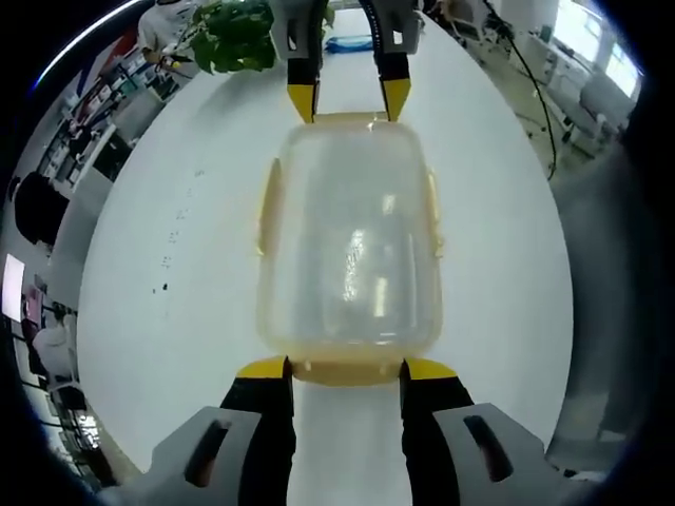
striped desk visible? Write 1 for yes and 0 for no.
0
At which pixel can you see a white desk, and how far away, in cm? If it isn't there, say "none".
(x=169, y=263), 27 cm
